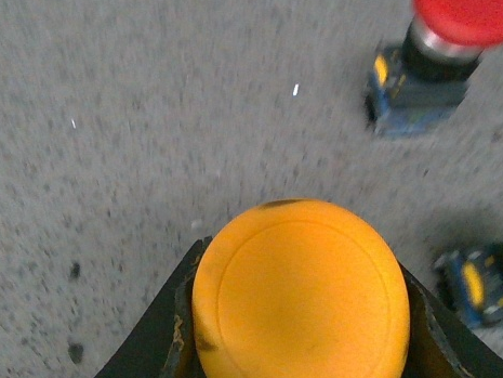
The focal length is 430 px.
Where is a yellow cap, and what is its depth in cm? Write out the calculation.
Pixel: (301, 299)
Opposite edges: (193, 305), (407, 305)
Size in the image = 407 - 193 = 214 px
True size: about 3.7 cm
Distance from the camera = focal length * true size / size in the image = 430 * 3.7 / 214 = 7.4 cm
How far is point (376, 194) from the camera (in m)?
0.200
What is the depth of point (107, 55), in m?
0.233
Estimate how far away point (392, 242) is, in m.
0.190
